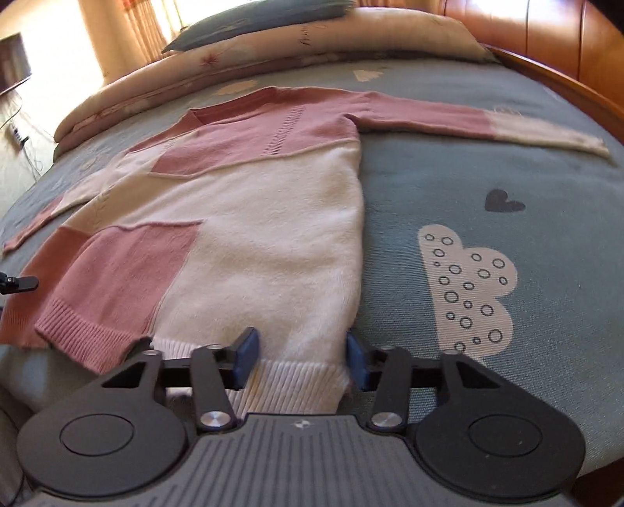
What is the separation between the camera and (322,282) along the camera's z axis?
15.8 cm

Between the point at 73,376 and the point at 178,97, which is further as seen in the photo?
the point at 178,97

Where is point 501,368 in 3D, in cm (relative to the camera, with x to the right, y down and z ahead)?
(11.1, 5.6, 12.9)

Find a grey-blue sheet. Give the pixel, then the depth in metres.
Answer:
(487,164), 0.245 metres

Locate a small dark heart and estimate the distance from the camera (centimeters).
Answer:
[503,202], 20.7 centimeters

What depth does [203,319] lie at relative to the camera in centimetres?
15.5

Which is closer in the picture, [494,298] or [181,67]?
[494,298]

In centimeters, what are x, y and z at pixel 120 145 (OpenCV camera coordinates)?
(-48.7, -32.8, 60.5)

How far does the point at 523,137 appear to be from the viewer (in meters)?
0.268

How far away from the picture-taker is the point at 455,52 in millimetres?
635

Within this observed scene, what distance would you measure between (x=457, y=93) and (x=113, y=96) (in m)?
1.230

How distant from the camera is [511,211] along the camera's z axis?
198mm

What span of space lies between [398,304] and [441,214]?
0.305 ft

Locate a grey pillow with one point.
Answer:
(257, 19)

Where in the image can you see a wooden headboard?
(546,39)

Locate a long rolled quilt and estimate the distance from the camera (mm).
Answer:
(272, 51), 728 mm

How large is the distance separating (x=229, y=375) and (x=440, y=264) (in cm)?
15.5

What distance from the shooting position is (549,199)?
197mm

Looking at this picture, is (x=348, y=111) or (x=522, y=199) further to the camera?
(x=348, y=111)

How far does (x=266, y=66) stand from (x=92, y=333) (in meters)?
0.949

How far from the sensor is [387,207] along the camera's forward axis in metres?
0.227

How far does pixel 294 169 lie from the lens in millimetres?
247
